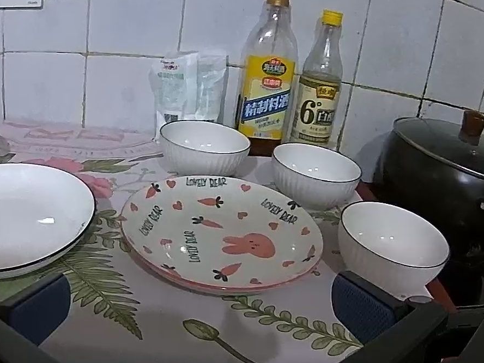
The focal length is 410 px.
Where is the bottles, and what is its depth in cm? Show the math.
Location: (285, 79)
Edges: (242, 69), (294, 76)
Span in pixels = √((294 − 242)² + (76 − 69)²) = 52 px
True span ≈ 8.1 cm
Depth = focal length × true span / span in pixels = 410 × 8.1 / 52 = 63.9 cm
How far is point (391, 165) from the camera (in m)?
0.559
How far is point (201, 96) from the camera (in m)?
0.632
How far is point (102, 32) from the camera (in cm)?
61.4
